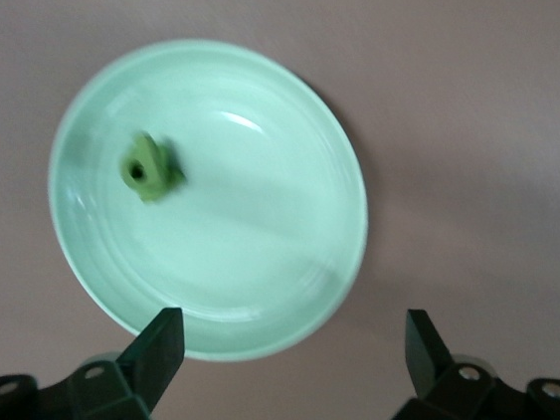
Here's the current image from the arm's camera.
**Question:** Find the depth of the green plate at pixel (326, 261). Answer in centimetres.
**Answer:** Close to 24.9 centimetres.

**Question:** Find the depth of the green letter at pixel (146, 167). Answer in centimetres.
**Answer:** Close to 22.8 centimetres.

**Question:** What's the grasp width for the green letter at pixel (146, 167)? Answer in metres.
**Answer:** Roughly 0.036 metres.

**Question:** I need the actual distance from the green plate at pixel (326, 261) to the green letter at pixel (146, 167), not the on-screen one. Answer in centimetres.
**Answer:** They're about 12.4 centimetres apart.

